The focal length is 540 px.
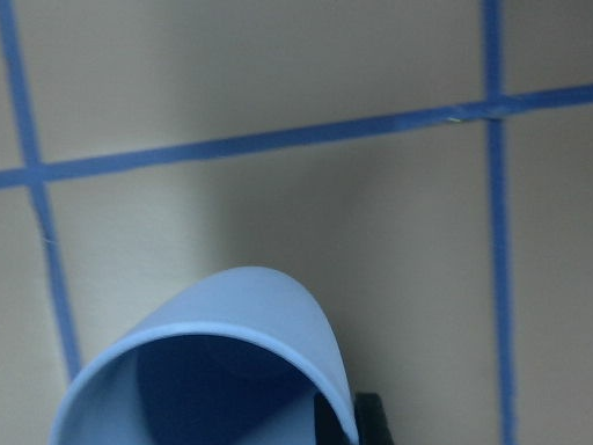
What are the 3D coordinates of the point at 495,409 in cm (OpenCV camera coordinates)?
(11.9, 11.2, 31.9)

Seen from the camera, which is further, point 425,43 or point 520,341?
point 520,341

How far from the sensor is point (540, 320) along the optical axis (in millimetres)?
309

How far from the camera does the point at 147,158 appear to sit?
11.74 inches

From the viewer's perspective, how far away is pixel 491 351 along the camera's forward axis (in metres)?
0.313

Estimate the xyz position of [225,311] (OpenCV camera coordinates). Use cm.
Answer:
(-2.1, 2.7, 16.2)

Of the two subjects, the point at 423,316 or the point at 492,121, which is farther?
the point at 423,316

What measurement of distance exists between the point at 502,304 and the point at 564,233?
5.3 centimetres

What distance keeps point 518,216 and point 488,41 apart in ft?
0.314

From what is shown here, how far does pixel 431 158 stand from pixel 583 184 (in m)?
0.086

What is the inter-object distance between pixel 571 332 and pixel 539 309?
0.024 m

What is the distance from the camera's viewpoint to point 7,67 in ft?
0.951

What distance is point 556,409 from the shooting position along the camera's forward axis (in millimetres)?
318

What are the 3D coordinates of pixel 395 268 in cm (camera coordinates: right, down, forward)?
(5.6, 2.6, 30.6)

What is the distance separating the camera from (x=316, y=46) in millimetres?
285

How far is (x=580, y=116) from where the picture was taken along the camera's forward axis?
28.8 centimetres

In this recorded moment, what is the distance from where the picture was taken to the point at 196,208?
303mm

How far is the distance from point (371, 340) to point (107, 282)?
0.510ft

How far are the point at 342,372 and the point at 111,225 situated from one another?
0.607 ft

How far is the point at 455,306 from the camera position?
0.309 metres
